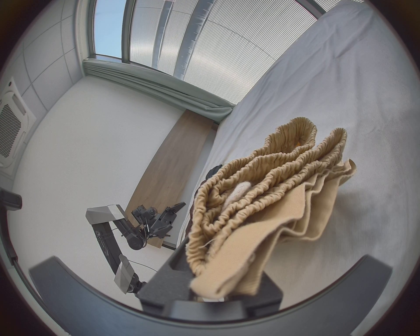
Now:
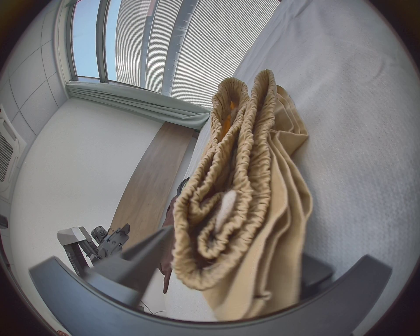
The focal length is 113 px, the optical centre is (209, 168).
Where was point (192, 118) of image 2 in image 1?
[214, 110]
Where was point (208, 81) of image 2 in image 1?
[236, 77]
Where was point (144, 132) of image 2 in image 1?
[165, 117]
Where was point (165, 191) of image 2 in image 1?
[184, 176]
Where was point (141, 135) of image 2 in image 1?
[161, 120]
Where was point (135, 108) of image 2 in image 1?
[157, 93]
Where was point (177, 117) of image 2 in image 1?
[199, 107]
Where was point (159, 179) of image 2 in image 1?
[179, 165]
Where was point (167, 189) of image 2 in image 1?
[186, 175]
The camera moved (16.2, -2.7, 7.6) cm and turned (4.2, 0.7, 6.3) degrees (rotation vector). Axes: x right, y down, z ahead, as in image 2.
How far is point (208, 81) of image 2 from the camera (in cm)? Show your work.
Match in image 1: (236, 77)
Lens distortion: too large to triangulate
Depth by eye ≈ 92.3 cm
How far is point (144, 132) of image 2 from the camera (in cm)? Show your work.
Match in image 1: (165, 117)
Lens distortion: too large to triangulate
Depth by eye ≈ 117.2 cm
